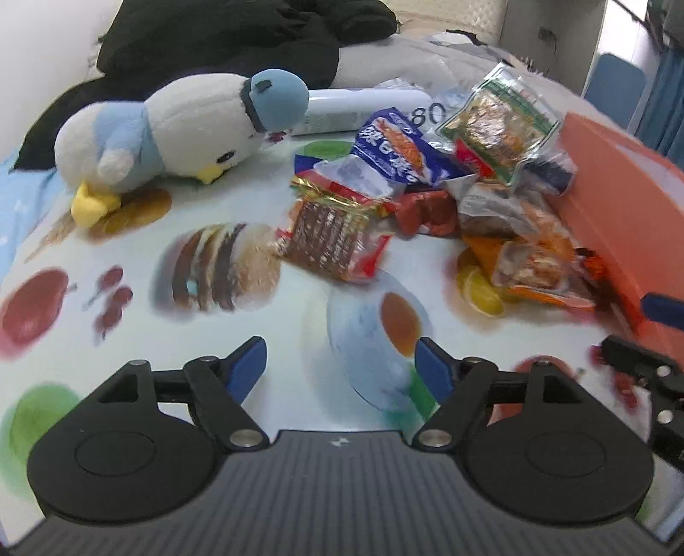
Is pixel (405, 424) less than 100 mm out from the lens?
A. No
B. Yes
A.
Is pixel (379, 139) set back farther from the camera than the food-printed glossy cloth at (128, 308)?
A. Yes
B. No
A.
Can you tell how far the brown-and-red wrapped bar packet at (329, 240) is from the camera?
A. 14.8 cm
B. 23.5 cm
B.
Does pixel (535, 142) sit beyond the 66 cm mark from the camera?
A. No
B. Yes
A.
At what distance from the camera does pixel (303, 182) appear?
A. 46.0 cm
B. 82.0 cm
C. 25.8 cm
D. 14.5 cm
C.
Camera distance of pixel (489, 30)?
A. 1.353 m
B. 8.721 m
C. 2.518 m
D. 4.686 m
A.
